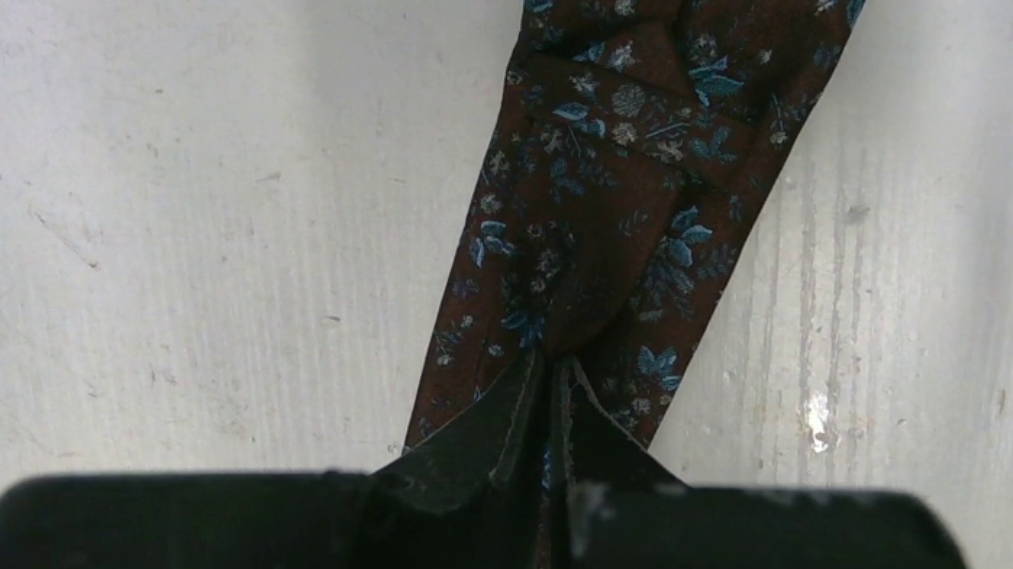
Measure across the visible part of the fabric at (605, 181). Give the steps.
Physical size ≈ 6.2 cm
Edges: (489, 152), (754, 220)
Size in pixels = √((754 − 489)² + (220 − 152)²) = 274 px
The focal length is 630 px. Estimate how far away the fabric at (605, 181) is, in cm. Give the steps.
Distance = focal length × physical size / size in pixels = 630 × 6.2 / 274 = 14.3 cm
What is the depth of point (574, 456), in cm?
8.4
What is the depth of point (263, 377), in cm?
16.8
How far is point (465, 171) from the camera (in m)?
0.152
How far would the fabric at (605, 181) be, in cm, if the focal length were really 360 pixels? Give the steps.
Distance = focal length × physical size / size in pixels = 360 × 6.2 / 274 = 8.1 cm
